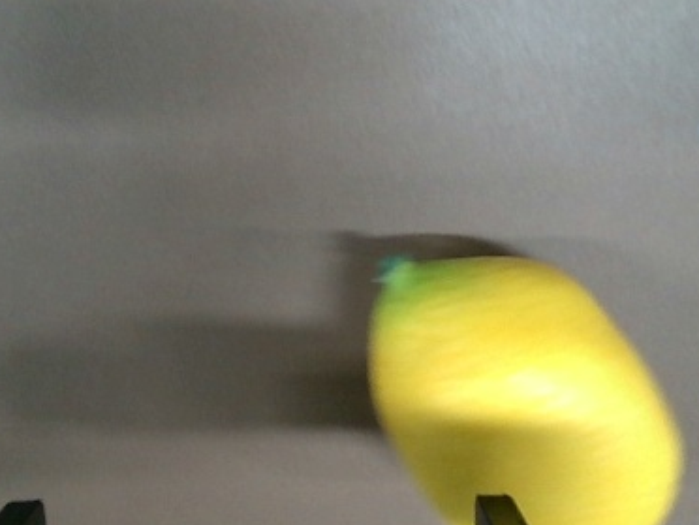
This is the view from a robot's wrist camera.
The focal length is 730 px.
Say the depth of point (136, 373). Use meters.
I'd say 0.203 m.

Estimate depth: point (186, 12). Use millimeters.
Its depth is about 175 mm.

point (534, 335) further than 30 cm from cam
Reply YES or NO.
NO

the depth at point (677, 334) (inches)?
8.0 in or so.

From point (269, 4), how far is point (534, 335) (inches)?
approx 3.9 in

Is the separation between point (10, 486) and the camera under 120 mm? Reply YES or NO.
NO

